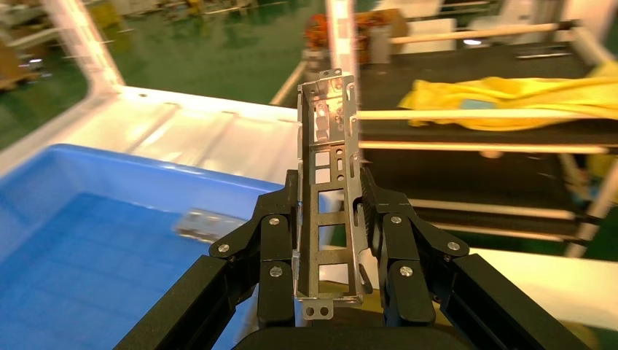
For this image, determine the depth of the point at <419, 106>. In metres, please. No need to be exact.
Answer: 1.14 m
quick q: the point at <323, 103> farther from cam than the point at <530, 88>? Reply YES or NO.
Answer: NO
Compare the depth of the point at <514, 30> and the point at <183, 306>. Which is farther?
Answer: The point at <514, 30>
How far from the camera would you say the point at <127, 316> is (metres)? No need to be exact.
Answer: 0.30 m
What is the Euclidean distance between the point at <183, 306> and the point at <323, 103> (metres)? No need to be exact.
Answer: 0.15 m
